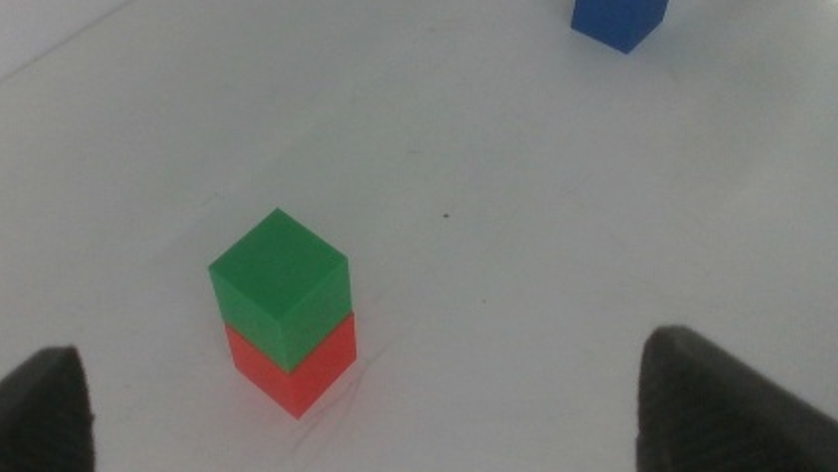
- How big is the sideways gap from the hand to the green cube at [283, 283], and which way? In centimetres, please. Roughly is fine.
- Roughly 3 cm left for the green cube at [283, 283].
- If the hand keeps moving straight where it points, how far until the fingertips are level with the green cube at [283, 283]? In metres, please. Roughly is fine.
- 0.30 m from the fingertips.
